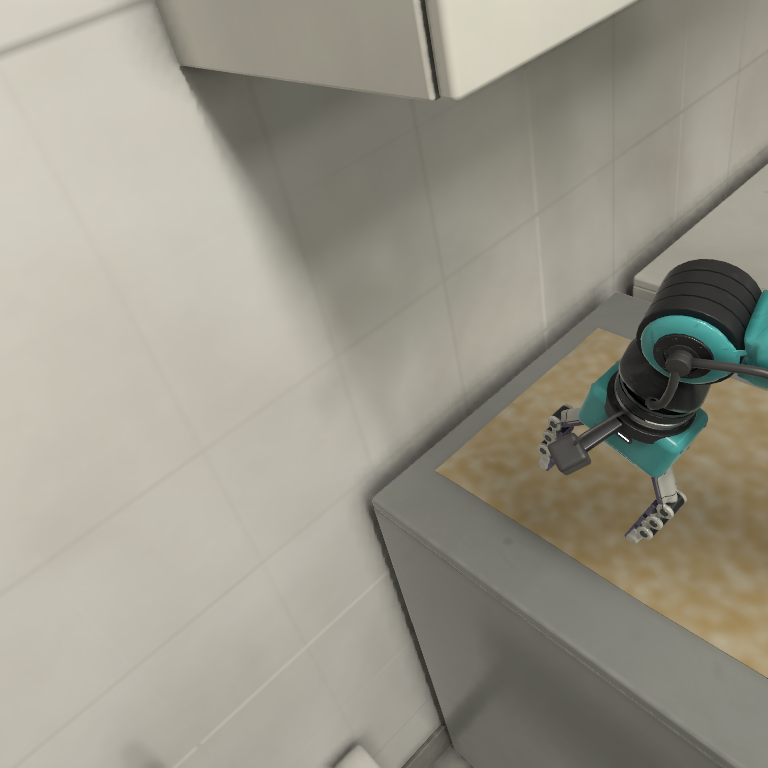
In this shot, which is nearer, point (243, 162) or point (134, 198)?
point (134, 198)

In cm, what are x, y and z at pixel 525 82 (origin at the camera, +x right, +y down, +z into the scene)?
(18.8, -40.0, 92.9)

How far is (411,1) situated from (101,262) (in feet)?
1.281

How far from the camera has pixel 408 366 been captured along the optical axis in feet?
3.230

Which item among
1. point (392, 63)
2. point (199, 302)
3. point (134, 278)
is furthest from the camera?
point (199, 302)

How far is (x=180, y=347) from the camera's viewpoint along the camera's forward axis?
729mm

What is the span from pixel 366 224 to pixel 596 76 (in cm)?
46.2

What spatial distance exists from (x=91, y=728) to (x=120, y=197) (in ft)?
2.064

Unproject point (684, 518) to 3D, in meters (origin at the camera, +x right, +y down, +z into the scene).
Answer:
(0.369, 0.165, 0.861)

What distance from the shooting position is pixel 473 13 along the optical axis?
38.4 cm

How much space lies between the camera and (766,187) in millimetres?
1401

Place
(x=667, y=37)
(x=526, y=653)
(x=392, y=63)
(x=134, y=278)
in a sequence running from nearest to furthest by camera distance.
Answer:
(x=392, y=63), (x=134, y=278), (x=526, y=653), (x=667, y=37)

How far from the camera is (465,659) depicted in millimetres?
1088

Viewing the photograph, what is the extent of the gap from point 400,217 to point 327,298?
14.0 centimetres

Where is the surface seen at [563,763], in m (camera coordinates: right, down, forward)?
(0.261, 0.552, 1.018)

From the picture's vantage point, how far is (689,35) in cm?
114.8

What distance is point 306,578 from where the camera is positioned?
1.008 metres

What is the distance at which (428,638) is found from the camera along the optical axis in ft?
3.859

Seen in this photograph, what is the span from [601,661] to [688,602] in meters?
0.122

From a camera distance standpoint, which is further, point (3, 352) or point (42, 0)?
point (3, 352)

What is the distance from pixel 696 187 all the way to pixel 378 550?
0.928 meters

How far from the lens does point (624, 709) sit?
0.759 meters

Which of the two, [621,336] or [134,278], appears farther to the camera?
[621,336]
